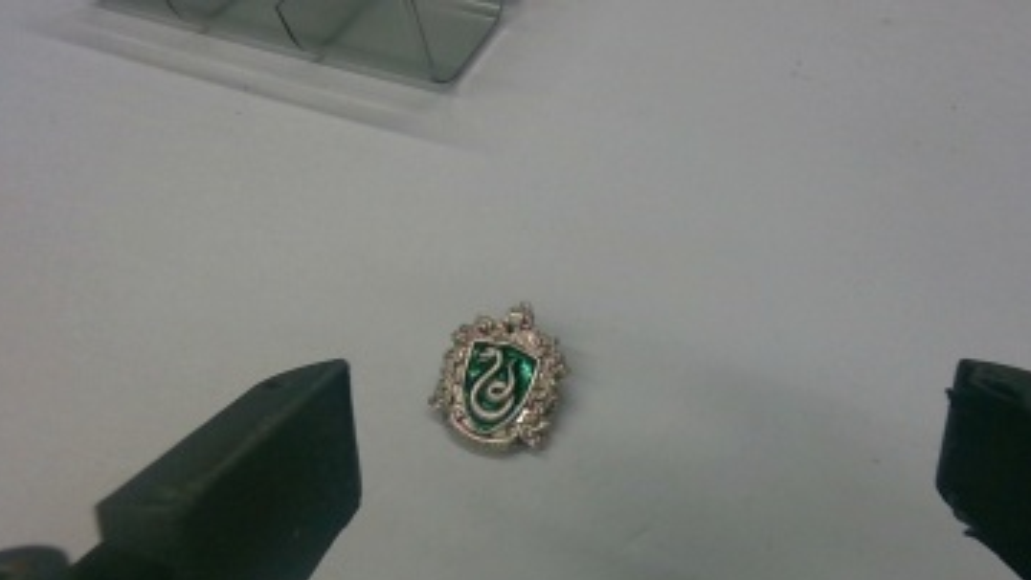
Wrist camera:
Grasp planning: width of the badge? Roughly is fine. approx. 3 cm
